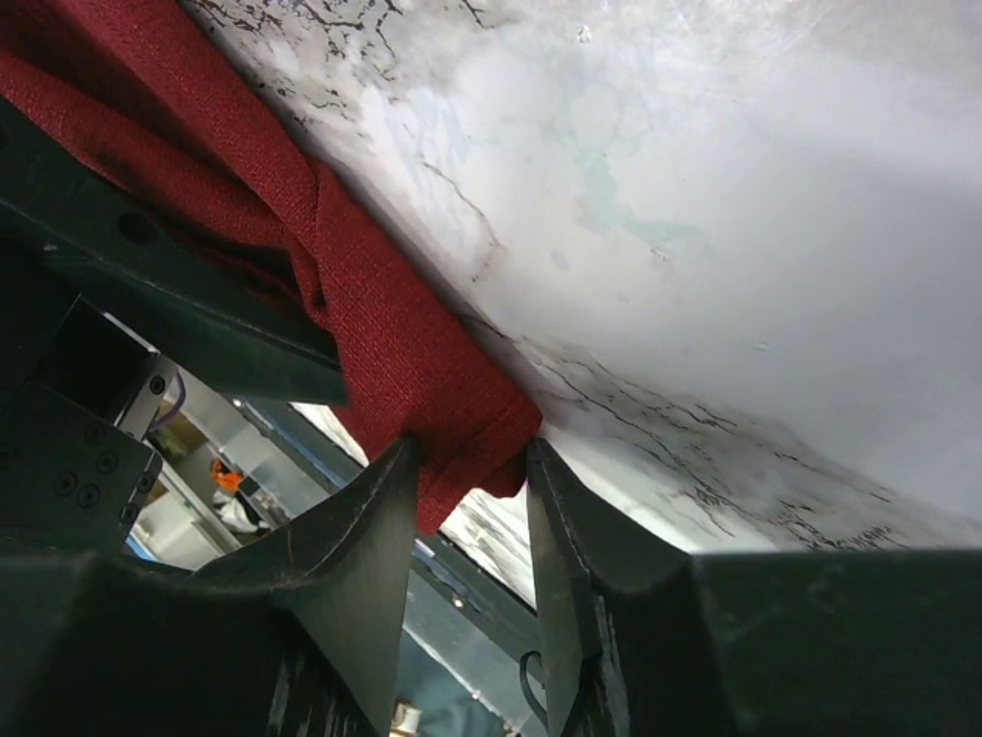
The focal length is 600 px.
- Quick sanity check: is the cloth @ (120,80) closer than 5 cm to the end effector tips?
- Nope.
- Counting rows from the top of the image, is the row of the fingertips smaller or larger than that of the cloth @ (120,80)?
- Larger.
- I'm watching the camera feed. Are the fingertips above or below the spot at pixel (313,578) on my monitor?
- Above.
